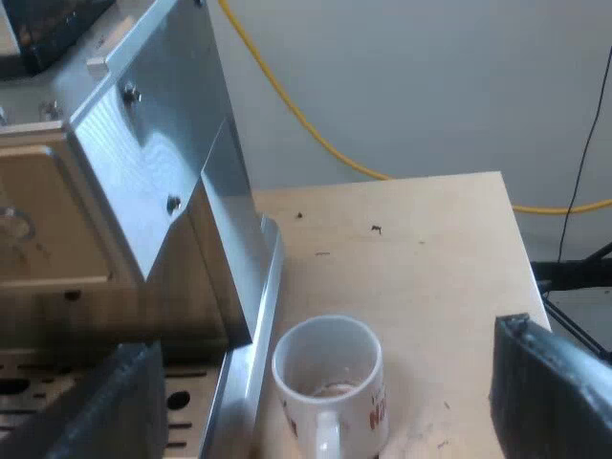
Comparing point (143, 334) and the white mug at (361, 411), the more distant object is point (143, 334).
The Euclidean distance from point (143, 334) to the white mug at (361, 411) measures 20.5 cm.
The picture puts point (502, 389) at a depth of 10.6 cm.
Along the camera's viewing axis, point (185, 369) is 48.8 cm out.
distance from point (502, 389) to point (306, 246) is roughly 57.0 cm
In the real scene, point (191, 285) and point (276, 419) are separated by 14.0 cm, point to point.
